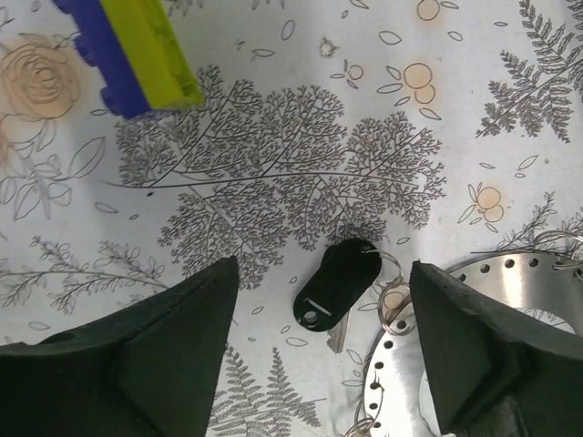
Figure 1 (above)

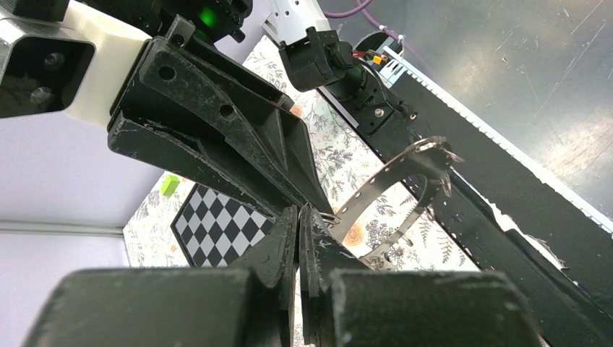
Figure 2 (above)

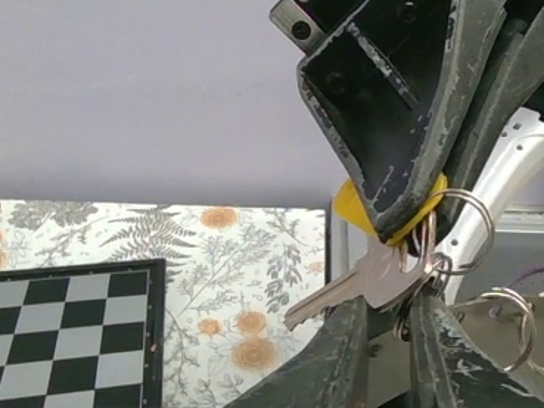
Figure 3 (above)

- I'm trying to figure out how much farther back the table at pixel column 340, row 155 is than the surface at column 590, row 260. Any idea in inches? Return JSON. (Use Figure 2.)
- {"value_in": 8.2}
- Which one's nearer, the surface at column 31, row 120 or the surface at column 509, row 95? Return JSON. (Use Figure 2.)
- {"value": "surface at column 509, row 95"}
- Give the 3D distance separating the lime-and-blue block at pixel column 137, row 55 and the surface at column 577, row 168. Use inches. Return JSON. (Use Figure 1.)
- {"value_in": 6.9}
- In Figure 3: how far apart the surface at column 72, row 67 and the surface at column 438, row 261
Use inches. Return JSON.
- {"value_in": 26.0}
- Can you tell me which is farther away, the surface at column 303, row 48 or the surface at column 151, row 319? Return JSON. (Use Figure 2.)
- {"value": "surface at column 303, row 48"}
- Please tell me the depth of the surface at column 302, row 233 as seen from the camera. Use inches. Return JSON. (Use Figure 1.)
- {"value_in": 6.5}
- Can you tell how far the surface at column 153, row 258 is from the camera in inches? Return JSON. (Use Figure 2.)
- {"value_in": 31.5}
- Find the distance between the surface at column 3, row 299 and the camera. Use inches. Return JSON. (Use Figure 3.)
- {"value_in": 24.9}
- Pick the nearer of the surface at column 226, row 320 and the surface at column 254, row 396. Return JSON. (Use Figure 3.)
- {"value": "surface at column 254, row 396"}
